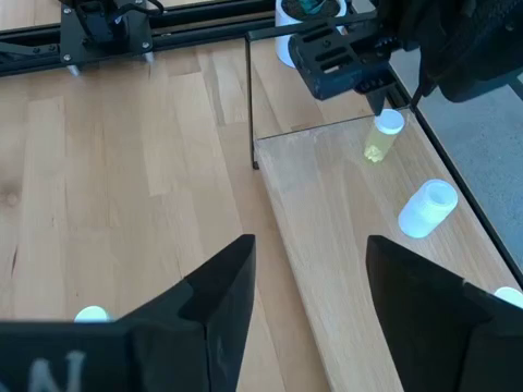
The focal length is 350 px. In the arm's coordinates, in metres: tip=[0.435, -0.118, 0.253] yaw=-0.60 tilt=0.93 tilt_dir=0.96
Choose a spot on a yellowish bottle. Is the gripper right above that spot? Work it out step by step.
Yellowish bottle: pixel (389, 123)
Where the gripper would land: (284, 362)
Error right in the image: about 0.099 m
Error up in the image: about 0.196 m
Image right, in the arm's axes = (cos(yaw), sin(yaw)) = (cos(-0.60), sin(-0.60)) = (0.825, -0.565)
Image up, in the arm's axes = (-sin(yaw), cos(yaw)) = (0.565, 0.825)
Move = error right * image right + error up * image up = 0.099 * (0.825, -0.565) + 0.196 * (0.565, 0.825) = (0.192, 0.106) m
New position = tip + move = (0.435, -0.118) + (0.192, 0.106) = (0.627, -0.012) m
Length of the move = sqrt(0.192^2 + 0.106^2) = 0.219 m
Lined up (within 0.02 m)? 0.219 >= 0.02, so no
